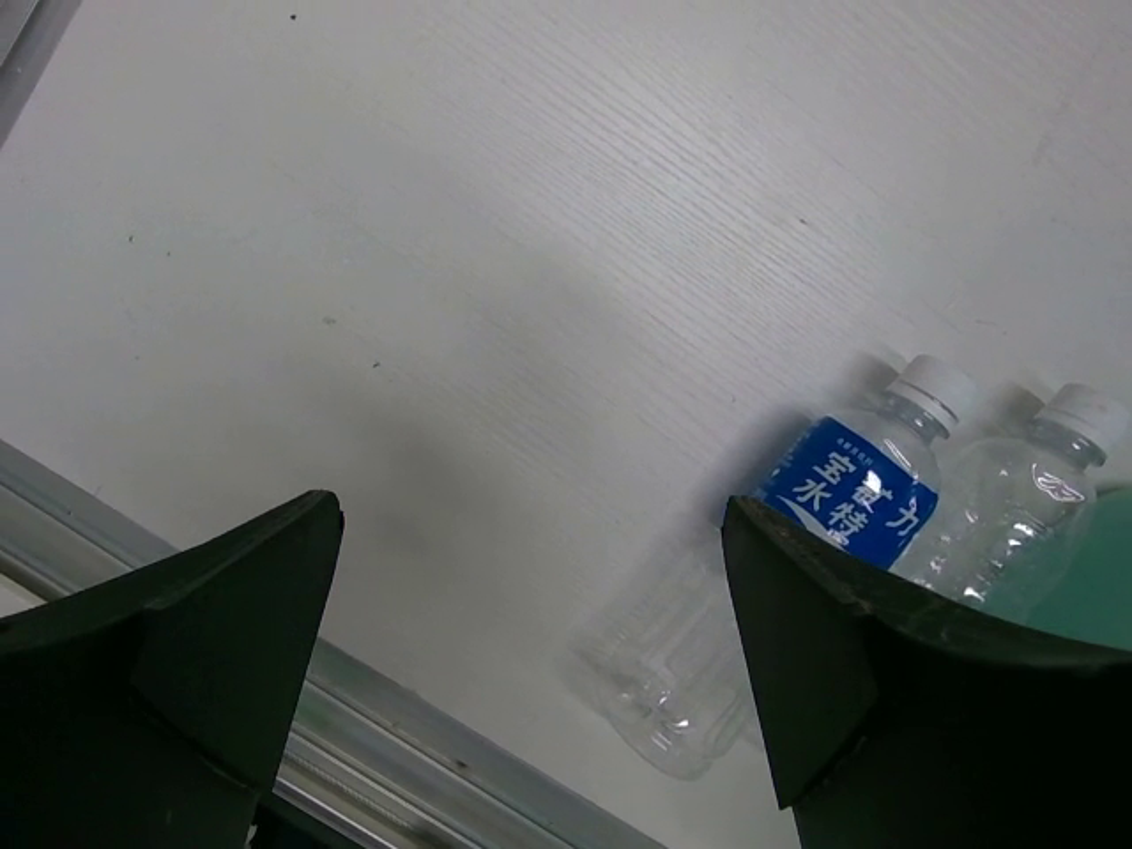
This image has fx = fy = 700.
Prompt: how long the white cap near x=933, y=384 in real life
(Unit: millimetres) No need to be exact.
Response: 29 mm

Prompt: How far should the jaws open to grab the white cap near x=933, y=384 in millimetres? No need to be exact.
Response: 20 mm

Prompt: At what distance from the camera does the white cap near x=933, y=384 appear in millimetres? No need to be exact.
Response: 280 mm

